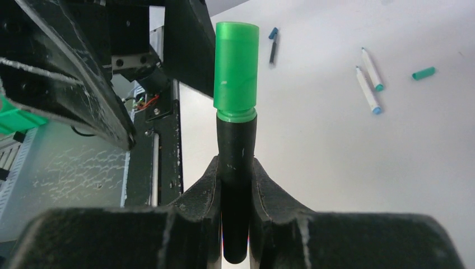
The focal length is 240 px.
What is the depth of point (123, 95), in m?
0.653
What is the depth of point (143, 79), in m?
0.552
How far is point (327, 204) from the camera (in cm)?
34.3
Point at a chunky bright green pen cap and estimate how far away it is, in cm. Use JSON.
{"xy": [236, 33], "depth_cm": 7.9}
